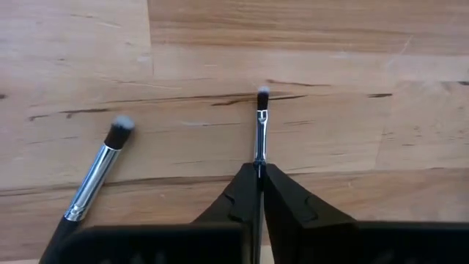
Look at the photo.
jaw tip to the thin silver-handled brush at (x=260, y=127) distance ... 0.022 metres
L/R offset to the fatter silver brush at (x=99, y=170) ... Left by 0.068 metres
